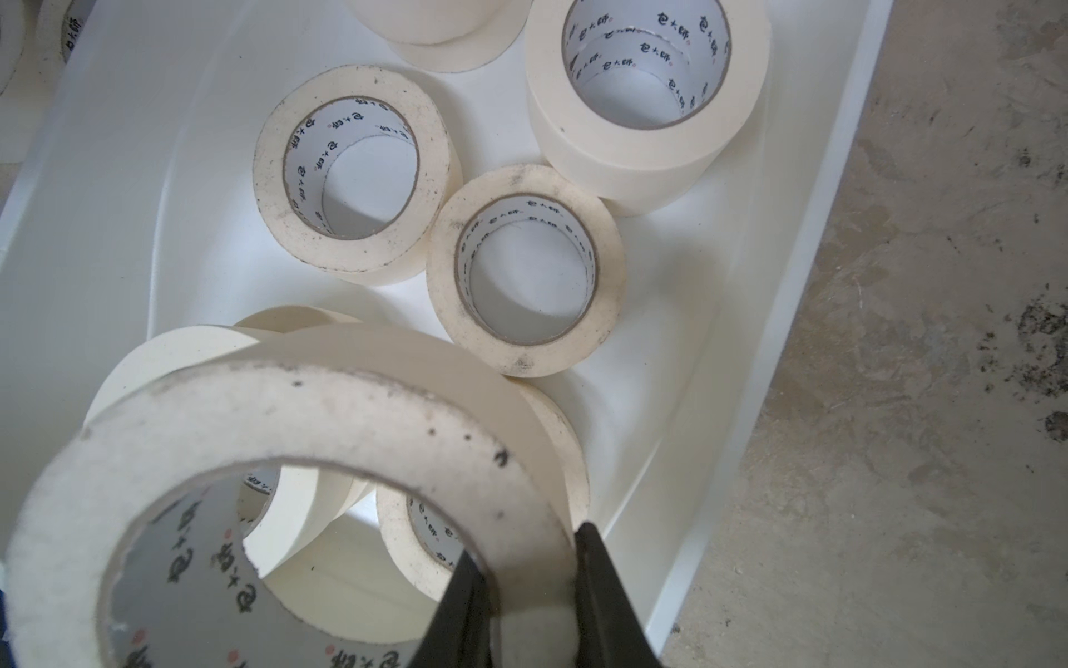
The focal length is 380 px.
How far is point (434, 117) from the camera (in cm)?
21.7
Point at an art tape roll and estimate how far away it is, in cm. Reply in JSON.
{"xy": [636, 149], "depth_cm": 17.5}
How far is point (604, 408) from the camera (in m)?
0.238
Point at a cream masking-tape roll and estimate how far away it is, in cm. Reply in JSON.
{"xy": [369, 399], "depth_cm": 6.6}
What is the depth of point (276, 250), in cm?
25.0
